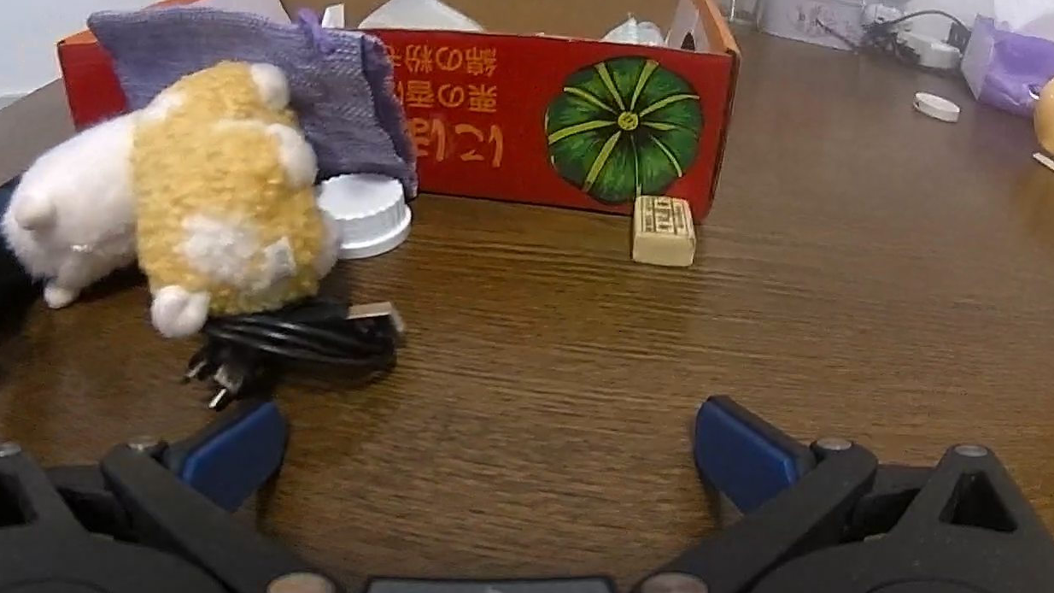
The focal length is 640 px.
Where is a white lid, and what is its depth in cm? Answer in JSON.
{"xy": [368, 209], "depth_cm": 22.7}
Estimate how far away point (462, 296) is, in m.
0.211
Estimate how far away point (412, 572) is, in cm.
12.5
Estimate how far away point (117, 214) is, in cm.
18.6
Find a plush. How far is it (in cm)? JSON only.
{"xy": [235, 232], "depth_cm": 15.4}
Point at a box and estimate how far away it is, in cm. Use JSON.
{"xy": [529, 108], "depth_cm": 23.5}
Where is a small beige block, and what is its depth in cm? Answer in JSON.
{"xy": [662, 220], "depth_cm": 22.8}
